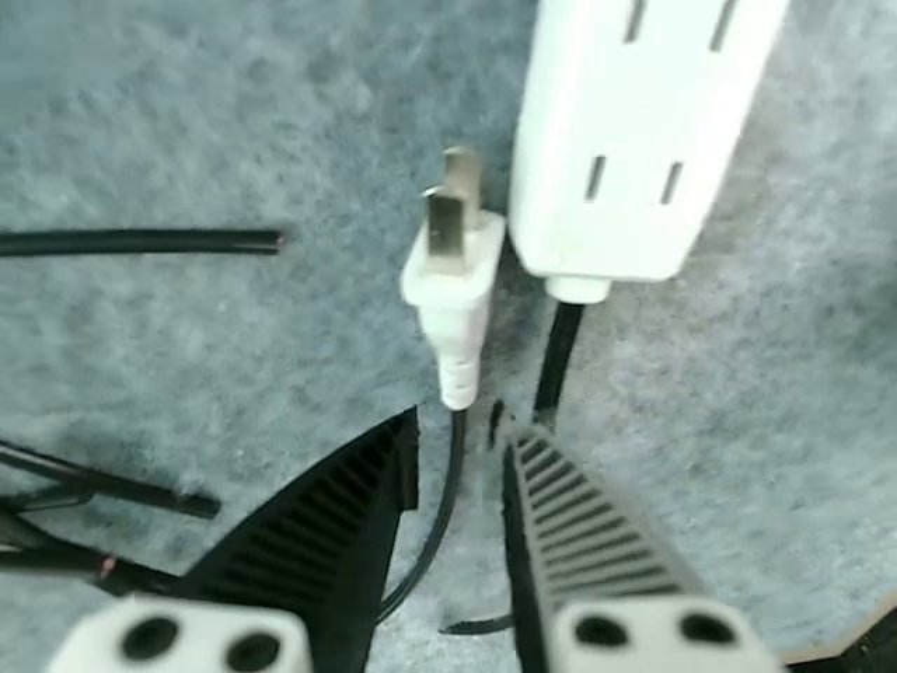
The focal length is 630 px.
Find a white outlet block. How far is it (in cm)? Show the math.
Pixel: (630, 126)
Edge pixels: (518, 123), (729, 161)
Apparent span = √((729 - 518)² + (161 - 123)²) = 214 px
True span ≈ 3.1 cm
Distance from the camera = focal length × true span / apparent span = 630 × 3.1 / 214 = 9.1 cm
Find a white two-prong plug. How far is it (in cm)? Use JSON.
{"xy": [453, 275], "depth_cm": 9.9}
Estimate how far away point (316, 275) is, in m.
0.12
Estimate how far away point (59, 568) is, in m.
0.14
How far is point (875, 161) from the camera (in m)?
0.11
